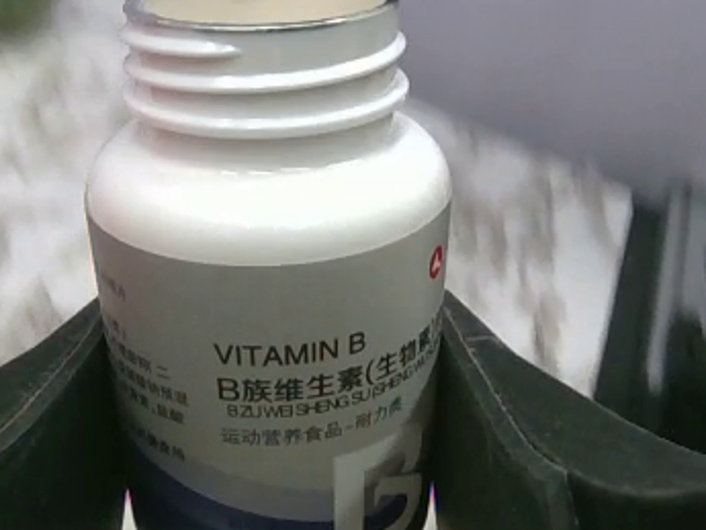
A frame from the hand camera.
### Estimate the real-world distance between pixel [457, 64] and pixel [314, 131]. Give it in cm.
74.4 cm

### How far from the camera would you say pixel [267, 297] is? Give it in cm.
9.2 cm

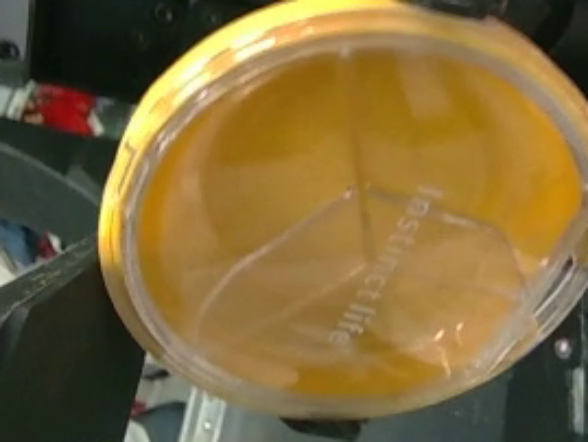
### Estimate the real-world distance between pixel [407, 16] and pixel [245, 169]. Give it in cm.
3.5 cm

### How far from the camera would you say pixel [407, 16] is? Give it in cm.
10.9 cm

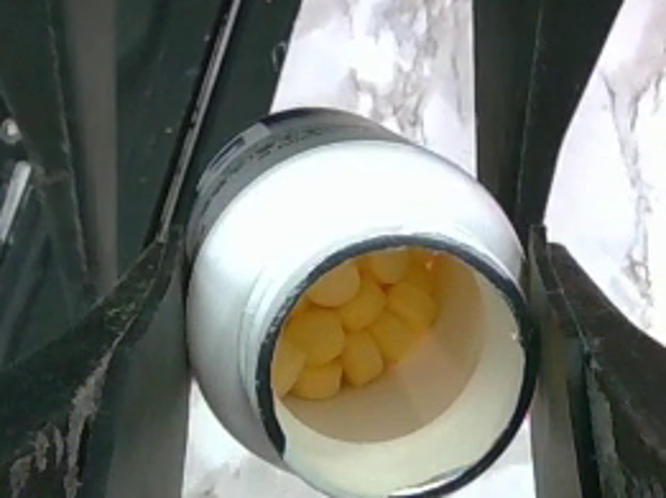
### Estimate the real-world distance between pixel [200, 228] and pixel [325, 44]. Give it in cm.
31.2 cm

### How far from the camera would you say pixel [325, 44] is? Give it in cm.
44.8 cm

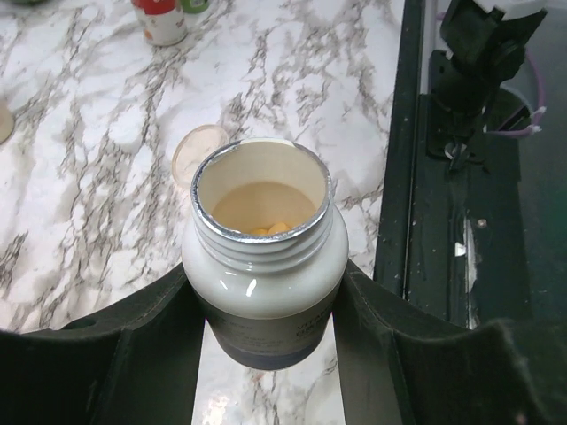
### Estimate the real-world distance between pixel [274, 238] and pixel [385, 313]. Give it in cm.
3.2 cm

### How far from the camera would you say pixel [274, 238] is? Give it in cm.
7.9 cm

